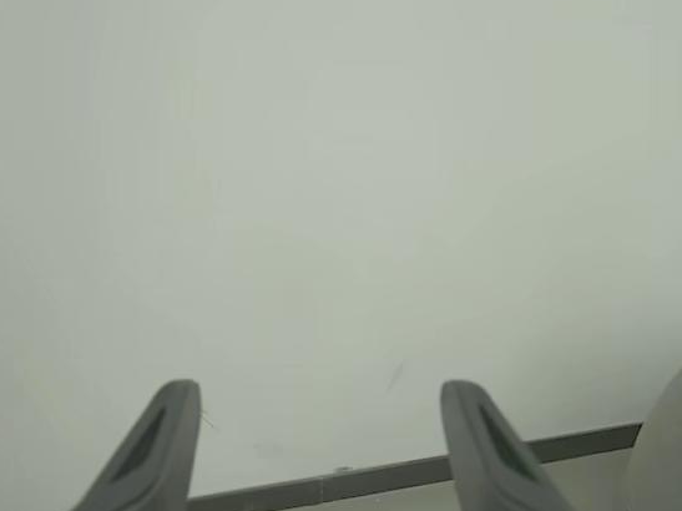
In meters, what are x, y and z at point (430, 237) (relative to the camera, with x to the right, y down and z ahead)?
(0.119, -0.022, 0.812)

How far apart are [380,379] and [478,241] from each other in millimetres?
236

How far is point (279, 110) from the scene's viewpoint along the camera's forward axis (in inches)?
28.39

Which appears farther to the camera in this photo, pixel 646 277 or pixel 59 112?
pixel 646 277

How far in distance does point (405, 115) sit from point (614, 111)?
28.3 cm

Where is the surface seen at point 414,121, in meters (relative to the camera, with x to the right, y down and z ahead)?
(0.089, -0.158, 0.761)

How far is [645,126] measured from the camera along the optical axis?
32.92 inches

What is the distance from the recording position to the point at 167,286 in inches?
29.25

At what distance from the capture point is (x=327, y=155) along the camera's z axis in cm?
74.7

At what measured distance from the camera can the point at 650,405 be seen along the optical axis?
1.01 metres

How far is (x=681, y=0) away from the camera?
788mm

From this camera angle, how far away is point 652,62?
808 millimetres

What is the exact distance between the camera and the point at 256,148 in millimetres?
726

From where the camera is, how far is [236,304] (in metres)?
0.77

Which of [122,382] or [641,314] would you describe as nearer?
[122,382]

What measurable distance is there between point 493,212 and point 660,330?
1.251ft

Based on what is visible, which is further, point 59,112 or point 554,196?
point 554,196

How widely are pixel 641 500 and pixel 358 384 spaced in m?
0.39

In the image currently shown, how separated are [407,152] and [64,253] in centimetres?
42.4

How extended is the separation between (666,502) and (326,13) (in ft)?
2.16

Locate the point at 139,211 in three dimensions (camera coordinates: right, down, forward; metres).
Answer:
(-0.232, -0.050, 0.712)
